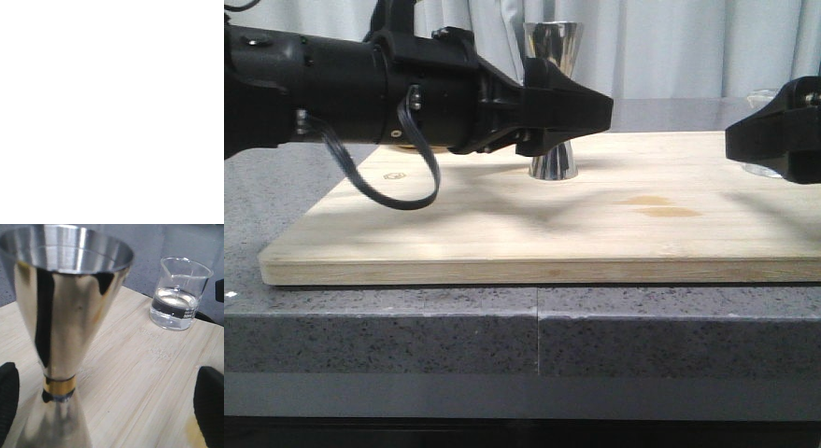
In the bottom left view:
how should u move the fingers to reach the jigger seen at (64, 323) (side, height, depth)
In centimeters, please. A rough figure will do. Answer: 1 to the left, 4 up, 2 back
